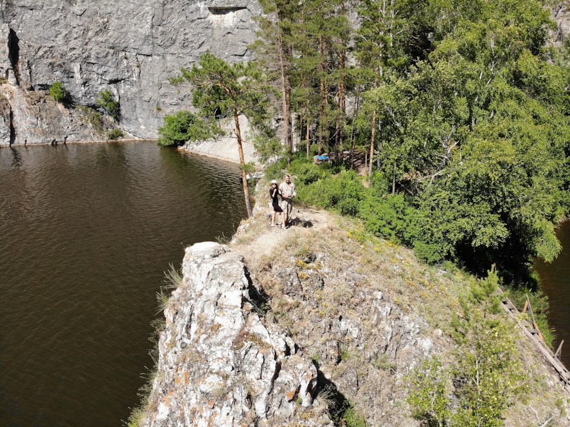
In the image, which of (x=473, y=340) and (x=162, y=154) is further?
(x=162, y=154)

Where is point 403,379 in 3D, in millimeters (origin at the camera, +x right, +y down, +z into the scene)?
(4326, 6083, 12938)

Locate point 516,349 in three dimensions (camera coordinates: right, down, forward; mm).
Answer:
(7543, 4414, 11523)

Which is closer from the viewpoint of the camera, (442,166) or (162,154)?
(442,166)

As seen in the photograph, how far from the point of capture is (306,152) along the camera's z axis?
34125 mm

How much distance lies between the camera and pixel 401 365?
1345 centimetres

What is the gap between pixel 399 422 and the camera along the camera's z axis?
1221cm

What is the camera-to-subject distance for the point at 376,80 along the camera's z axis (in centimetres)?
2494

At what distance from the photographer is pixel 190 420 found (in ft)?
35.0

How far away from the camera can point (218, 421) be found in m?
10.1

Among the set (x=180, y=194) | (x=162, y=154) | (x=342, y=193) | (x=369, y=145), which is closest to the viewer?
(x=342, y=193)

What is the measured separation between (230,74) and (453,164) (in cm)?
1400

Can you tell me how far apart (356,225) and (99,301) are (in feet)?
48.1

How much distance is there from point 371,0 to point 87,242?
2558cm

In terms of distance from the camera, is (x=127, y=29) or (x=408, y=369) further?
(x=127, y=29)

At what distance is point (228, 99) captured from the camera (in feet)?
70.9

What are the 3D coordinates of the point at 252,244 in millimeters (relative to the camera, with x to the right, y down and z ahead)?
(-1395, 1319, 15273)

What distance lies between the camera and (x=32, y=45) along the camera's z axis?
57.7m

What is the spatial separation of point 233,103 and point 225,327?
14779mm

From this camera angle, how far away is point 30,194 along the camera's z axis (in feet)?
111

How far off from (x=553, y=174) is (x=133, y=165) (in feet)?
146

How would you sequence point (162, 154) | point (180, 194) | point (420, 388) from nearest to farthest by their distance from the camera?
point (420, 388)
point (180, 194)
point (162, 154)

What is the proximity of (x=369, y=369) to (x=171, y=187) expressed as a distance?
97.9 feet
